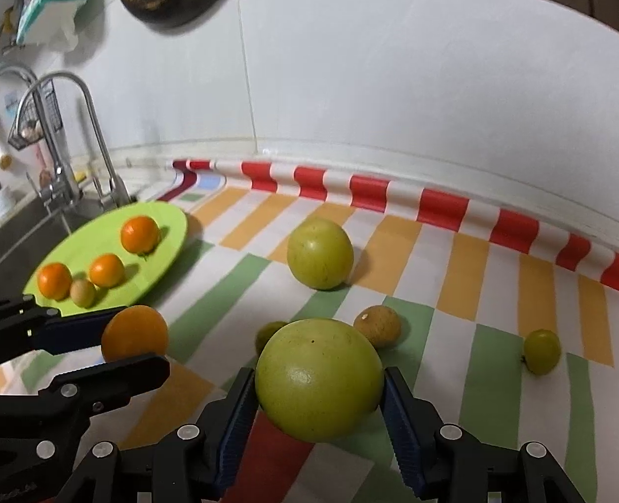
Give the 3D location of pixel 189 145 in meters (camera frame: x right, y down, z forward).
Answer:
(-0.179, -0.163, 0.415)

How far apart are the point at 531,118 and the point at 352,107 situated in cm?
17.3

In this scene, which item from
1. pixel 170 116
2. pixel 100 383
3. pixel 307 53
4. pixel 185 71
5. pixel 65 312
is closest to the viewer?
pixel 100 383

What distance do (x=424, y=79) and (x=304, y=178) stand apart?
0.163m

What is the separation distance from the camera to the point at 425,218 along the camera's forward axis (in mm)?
286

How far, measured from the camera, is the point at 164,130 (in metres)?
0.421

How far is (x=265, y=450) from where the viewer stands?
13.2cm

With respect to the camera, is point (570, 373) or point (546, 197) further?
point (546, 197)

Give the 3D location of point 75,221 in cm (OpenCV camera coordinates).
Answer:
(-44.6, -7.5, 45.6)

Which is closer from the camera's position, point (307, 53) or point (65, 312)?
point (65, 312)

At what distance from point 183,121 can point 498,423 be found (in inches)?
19.28

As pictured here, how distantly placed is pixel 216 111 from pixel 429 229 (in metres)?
0.298

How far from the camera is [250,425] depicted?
96mm

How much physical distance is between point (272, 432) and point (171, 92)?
443 millimetres

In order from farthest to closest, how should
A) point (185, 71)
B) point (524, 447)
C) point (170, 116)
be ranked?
point (170, 116) → point (185, 71) → point (524, 447)

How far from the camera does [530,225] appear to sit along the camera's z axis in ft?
0.730

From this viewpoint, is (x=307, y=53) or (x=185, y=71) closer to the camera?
(x=307, y=53)

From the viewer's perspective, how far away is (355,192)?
306 mm

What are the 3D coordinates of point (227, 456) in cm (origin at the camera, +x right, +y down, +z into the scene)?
(-2.4, 5.6, 6.8)

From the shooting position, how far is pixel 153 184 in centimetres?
45.9

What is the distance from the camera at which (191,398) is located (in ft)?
0.520

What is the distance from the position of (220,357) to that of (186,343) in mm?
31

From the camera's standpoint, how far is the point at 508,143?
0.222 m
